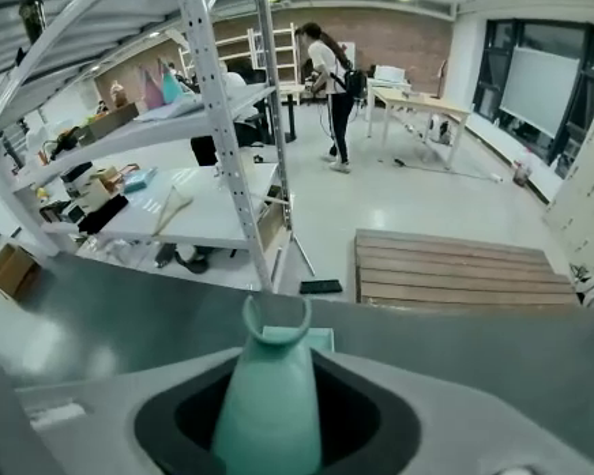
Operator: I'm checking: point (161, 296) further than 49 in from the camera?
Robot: no
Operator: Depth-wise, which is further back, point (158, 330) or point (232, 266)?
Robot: Point (232, 266) is the farther one.
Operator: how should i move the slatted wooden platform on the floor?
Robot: lift with two hands, keep it level
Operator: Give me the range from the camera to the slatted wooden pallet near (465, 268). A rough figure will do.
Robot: 42 in from the camera.
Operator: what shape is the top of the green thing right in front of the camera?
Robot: a curved, open crescent
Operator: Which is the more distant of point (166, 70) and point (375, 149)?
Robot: I'd go with point (375, 149).
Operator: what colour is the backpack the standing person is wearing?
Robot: the backpack is black.
